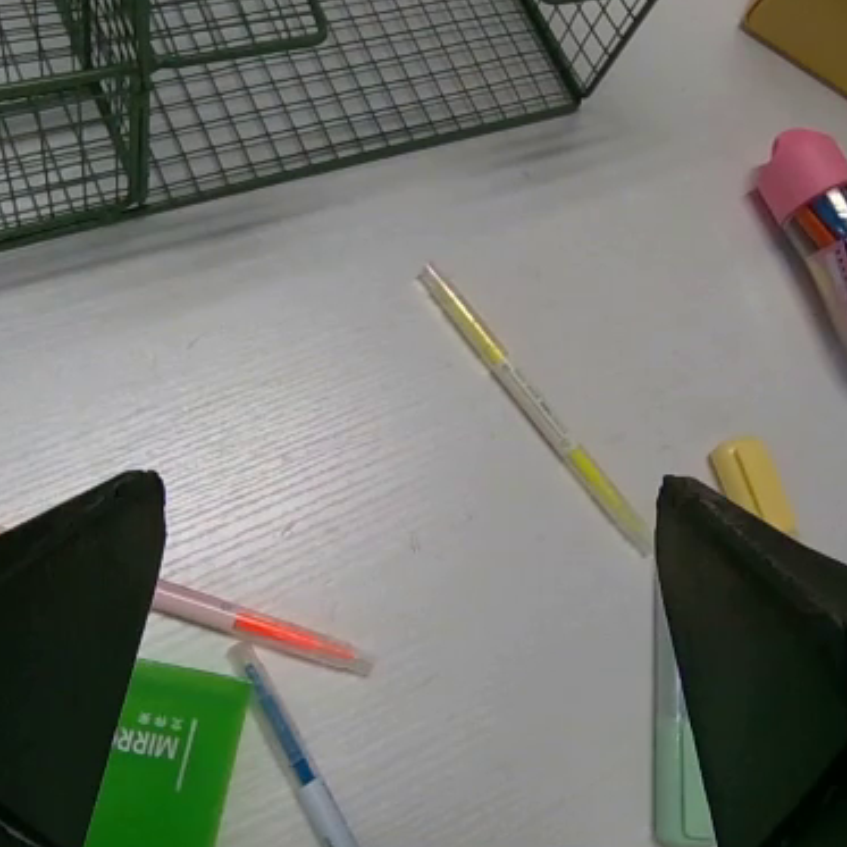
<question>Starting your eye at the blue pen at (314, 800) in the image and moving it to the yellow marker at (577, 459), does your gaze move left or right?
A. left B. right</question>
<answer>B</answer>
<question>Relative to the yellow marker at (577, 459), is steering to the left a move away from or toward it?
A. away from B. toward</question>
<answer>A</answer>
